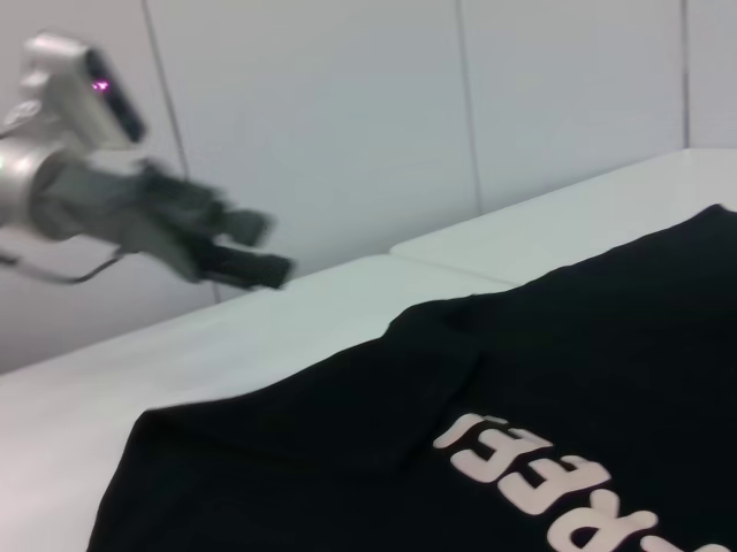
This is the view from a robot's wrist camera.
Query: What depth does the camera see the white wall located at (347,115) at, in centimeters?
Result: 86.3
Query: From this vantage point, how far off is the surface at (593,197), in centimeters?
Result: 95.4
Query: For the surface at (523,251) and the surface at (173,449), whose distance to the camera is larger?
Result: surface at (523,251)
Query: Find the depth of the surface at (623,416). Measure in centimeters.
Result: 41.0
